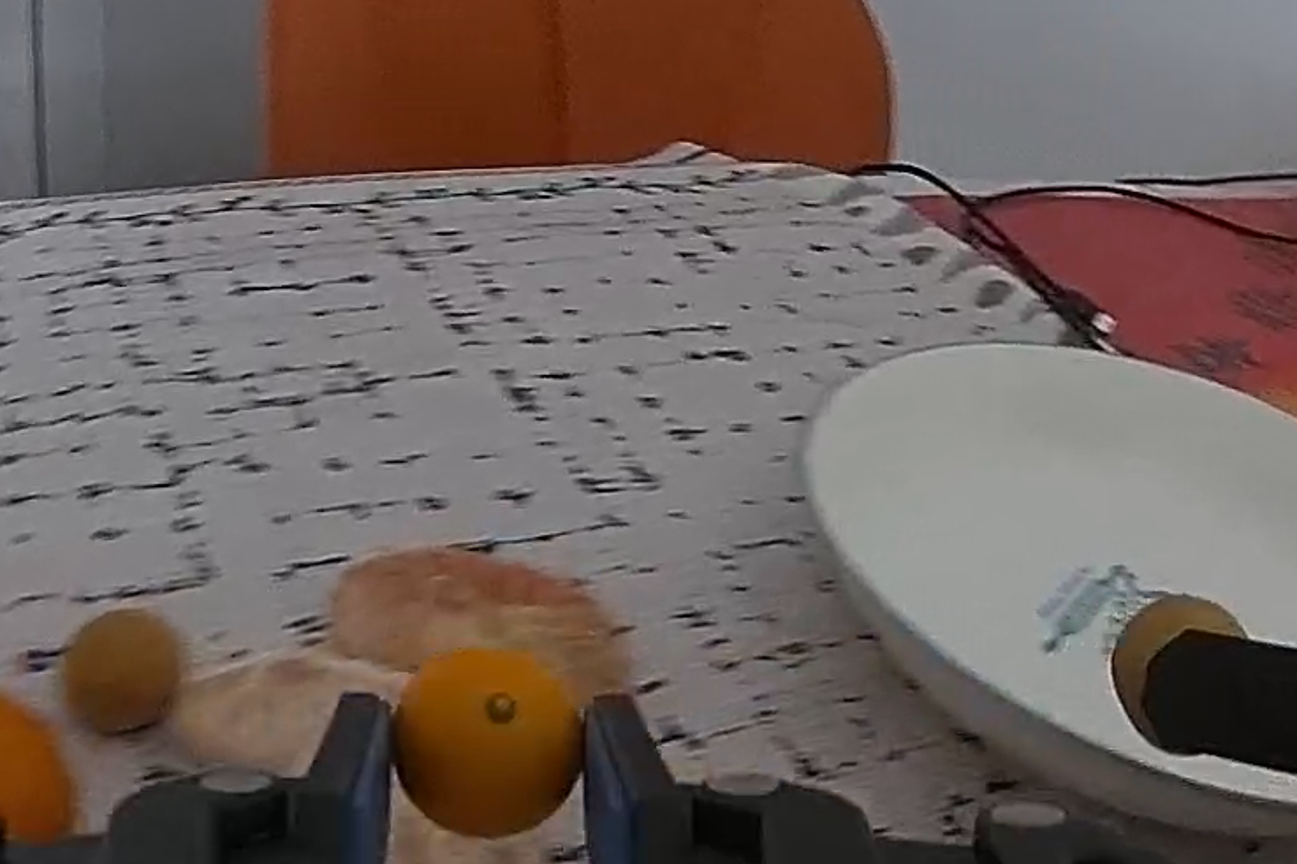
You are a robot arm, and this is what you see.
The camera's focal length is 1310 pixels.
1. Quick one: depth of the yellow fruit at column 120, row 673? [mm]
260
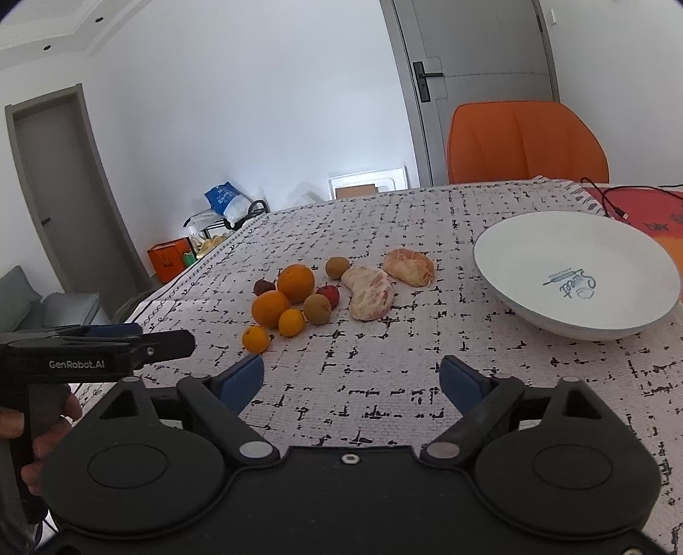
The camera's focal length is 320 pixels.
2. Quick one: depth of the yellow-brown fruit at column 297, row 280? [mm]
326
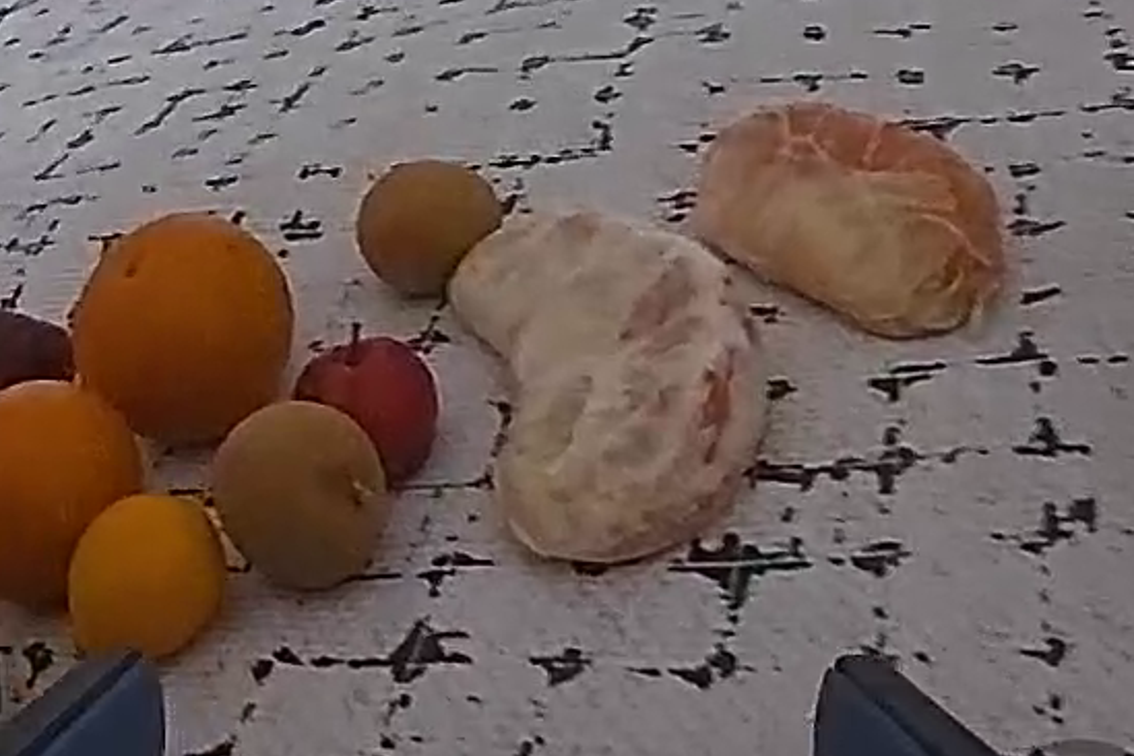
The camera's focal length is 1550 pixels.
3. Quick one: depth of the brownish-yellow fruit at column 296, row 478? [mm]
228
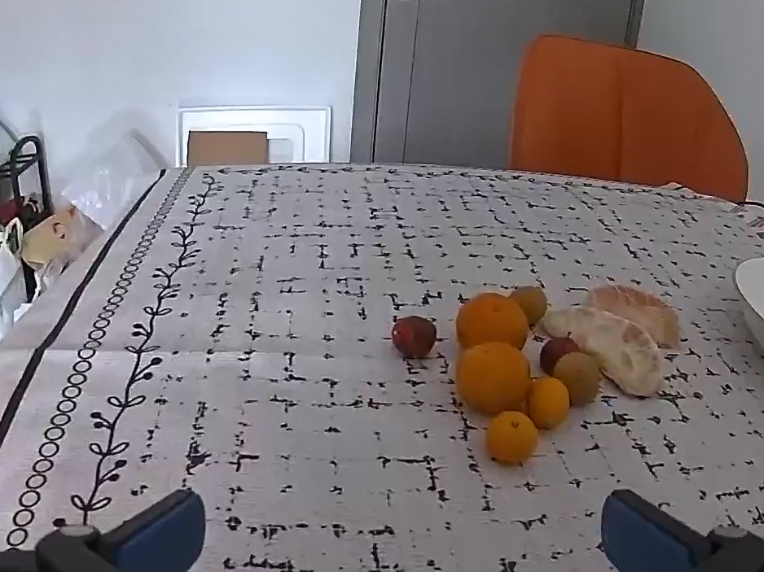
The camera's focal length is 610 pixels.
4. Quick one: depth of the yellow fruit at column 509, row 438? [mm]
277
